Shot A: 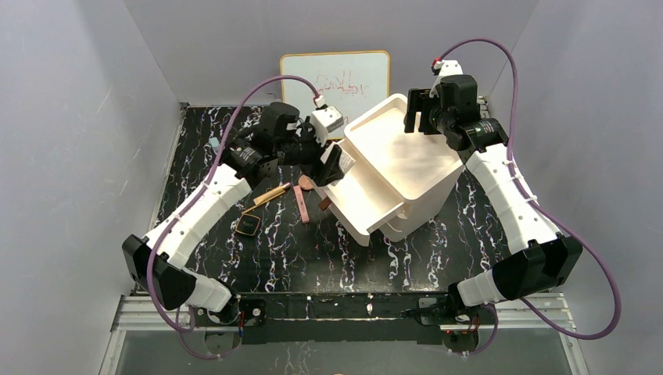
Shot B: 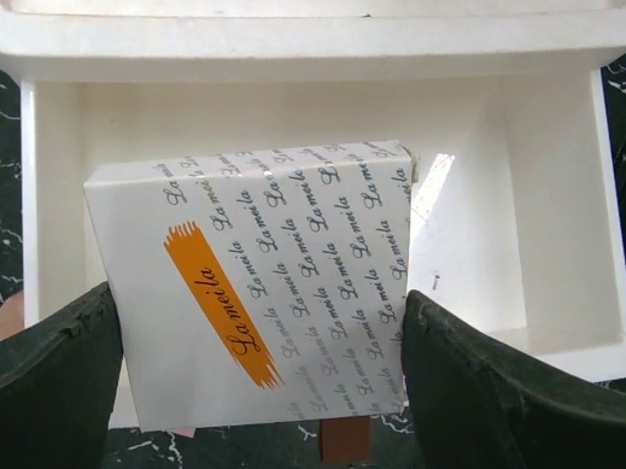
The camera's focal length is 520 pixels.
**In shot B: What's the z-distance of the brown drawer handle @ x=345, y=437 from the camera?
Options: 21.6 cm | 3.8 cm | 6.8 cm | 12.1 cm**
21.6 cm

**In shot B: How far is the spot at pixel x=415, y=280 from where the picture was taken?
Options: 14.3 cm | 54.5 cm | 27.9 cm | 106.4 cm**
27.9 cm

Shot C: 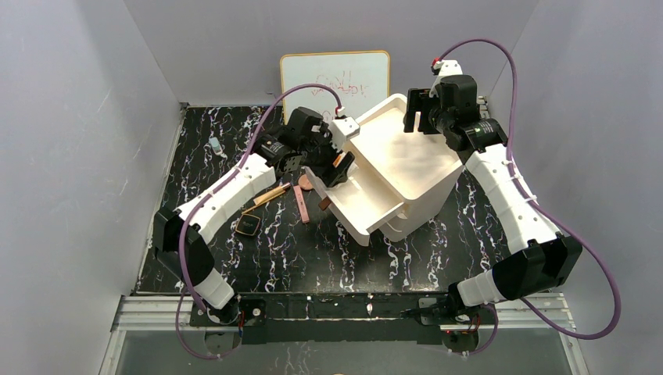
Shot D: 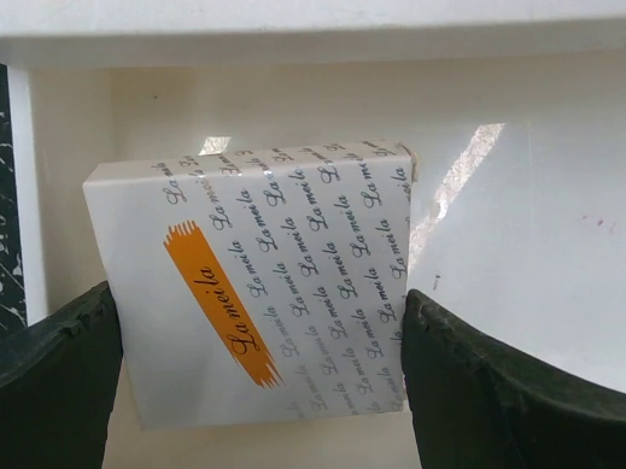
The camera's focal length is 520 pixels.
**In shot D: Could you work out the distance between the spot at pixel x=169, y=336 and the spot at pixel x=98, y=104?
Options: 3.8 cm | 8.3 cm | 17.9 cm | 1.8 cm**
8.3 cm

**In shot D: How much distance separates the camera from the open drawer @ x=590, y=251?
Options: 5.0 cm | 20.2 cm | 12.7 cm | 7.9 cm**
20.2 cm

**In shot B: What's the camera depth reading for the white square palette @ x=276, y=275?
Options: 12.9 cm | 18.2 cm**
12.9 cm

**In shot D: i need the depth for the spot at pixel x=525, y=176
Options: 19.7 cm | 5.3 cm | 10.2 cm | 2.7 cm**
19.7 cm

